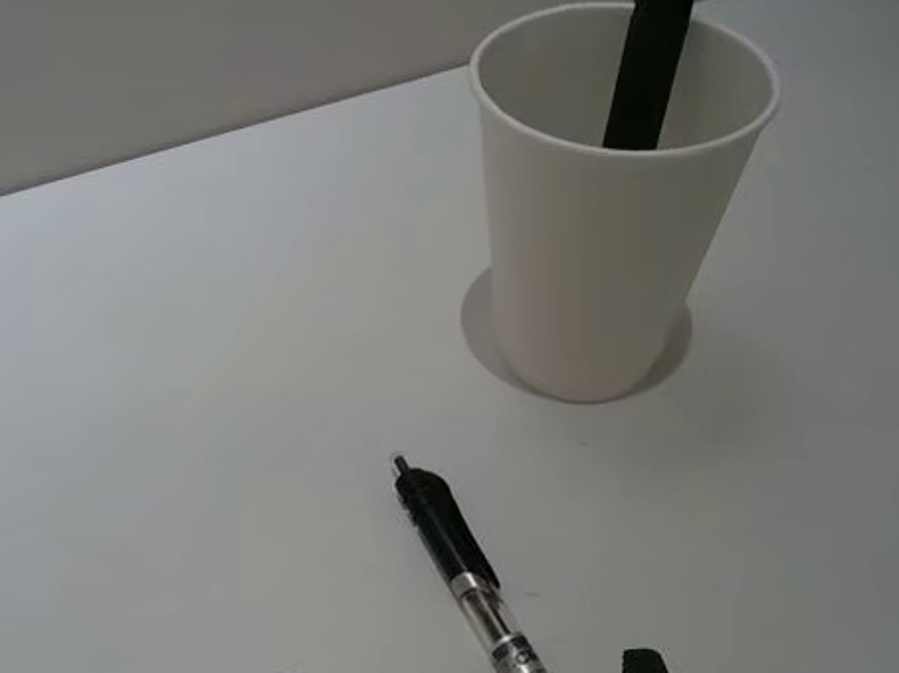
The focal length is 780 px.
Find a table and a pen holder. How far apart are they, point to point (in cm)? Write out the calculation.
Table: pixel (98, 462), depth ~ 27.0 cm
Pen holder: pixel (620, 224), depth ~ 21.1 cm
Offset in the image plane ~ 18.0 cm
Depth offset = 27.0 - 21.1 = 5.9 cm
Straight-line distance = sqrt(offset in the image plane**2 + depth offset**2) = sqrt(18.0**2 + 5.9**2) = 18.9 cm
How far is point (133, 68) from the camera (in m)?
0.36
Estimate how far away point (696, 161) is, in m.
0.20
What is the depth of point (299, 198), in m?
0.37
